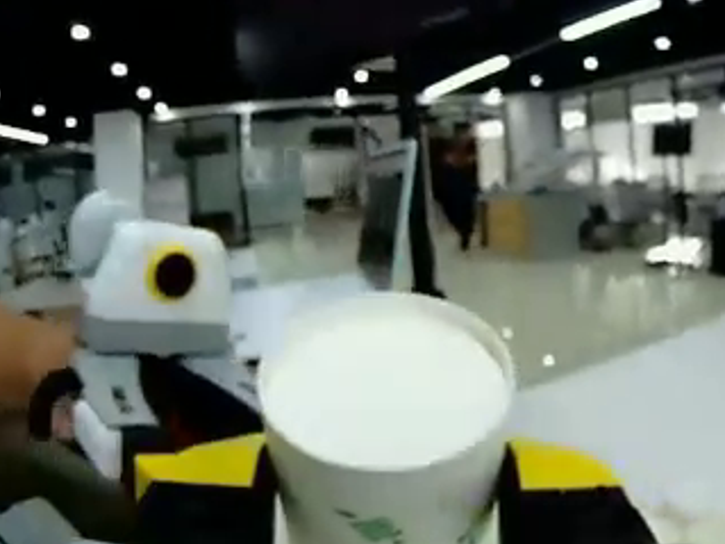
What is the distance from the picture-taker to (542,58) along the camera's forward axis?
517.2 cm

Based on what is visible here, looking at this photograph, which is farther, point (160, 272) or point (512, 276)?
point (512, 276)

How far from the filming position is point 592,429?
58.5 cm

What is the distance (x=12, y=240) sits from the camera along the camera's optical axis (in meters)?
4.97

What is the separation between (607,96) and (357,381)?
5.93 metres

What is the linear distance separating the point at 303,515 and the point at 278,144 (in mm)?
6080

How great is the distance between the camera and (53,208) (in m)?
5.18

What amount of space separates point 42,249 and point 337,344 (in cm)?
650.8

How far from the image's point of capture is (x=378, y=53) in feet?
1.96

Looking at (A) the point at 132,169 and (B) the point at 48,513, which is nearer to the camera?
(B) the point at 48,513

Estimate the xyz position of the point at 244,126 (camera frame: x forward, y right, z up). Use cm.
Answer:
(571.7, -149.1, 179.9)

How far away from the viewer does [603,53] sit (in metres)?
4.79

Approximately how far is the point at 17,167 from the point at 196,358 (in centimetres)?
647.9

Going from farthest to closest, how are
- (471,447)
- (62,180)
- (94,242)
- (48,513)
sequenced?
1. (62,180)
2. (48,513)
3. (94,242)
4. (471,447)

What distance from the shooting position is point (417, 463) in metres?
0.08

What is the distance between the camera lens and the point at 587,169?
16.808ft

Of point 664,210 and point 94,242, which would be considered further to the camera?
point 664,210

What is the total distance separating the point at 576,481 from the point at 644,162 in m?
5.76

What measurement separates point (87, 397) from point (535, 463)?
181 mm

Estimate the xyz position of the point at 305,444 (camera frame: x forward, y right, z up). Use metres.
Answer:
(0.082, -0.010, -0.031)

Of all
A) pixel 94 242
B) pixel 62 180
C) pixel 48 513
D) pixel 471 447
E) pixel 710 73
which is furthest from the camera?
pixel 62 180

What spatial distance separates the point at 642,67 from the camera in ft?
15.02

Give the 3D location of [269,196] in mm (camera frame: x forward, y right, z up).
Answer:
(5927, -1171, 930)
